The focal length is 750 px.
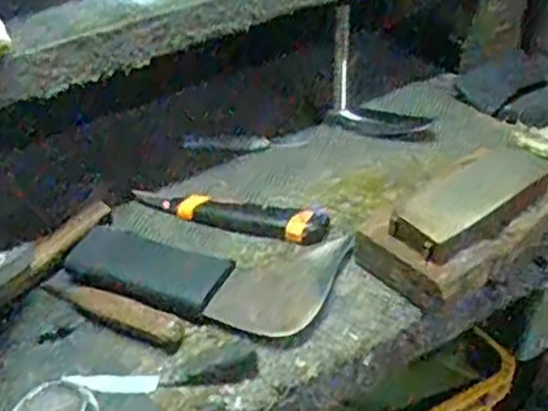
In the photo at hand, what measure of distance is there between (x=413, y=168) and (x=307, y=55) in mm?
181

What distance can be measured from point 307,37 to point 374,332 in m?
0.351

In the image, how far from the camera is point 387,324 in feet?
1.918

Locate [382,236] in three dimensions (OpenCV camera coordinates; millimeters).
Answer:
(84, 24, 586)

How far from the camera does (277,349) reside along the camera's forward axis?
1.827 ft

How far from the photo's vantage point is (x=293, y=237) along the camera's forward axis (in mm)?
638

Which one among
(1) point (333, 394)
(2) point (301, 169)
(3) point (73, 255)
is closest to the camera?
(1) point (333, 394)

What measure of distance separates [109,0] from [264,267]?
262mm

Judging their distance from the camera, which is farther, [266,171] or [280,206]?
[266,171]

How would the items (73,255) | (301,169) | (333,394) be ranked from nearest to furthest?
(333,394) → (73,255) → (301,169)

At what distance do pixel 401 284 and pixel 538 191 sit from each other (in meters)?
0.150

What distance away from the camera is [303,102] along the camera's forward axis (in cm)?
81.8

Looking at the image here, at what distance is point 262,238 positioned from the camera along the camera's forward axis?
2.105 feet

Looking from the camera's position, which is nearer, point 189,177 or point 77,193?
point 77,193

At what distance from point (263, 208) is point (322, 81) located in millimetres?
206

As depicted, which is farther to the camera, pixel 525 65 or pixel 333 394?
pixel 525 65

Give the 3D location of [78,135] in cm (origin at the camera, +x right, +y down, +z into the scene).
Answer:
(-17.3, -6.2, 66.6)

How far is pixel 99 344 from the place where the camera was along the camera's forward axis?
0.581m

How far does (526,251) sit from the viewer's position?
67.8 centimetres

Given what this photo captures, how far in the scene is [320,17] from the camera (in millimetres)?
788

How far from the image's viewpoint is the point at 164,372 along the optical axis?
548 millimetres

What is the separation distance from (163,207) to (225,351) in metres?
0.182

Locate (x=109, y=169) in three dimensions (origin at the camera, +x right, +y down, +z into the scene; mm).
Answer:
(-152, -33, 696)
